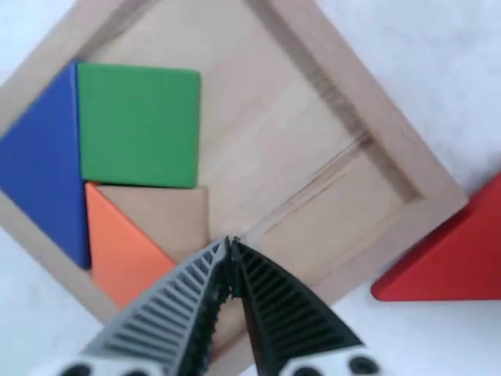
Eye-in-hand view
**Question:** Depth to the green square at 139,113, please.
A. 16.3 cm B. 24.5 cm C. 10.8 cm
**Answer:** C.

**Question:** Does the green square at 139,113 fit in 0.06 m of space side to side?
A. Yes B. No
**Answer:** A.

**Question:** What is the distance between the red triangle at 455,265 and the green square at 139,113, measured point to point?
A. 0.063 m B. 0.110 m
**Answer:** B.

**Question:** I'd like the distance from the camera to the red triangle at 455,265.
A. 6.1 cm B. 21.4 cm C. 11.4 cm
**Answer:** C.

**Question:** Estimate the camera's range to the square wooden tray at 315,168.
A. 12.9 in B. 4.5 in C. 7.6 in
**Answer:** B.

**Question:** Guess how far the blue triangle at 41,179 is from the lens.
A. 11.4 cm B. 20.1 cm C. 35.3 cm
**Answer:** A.

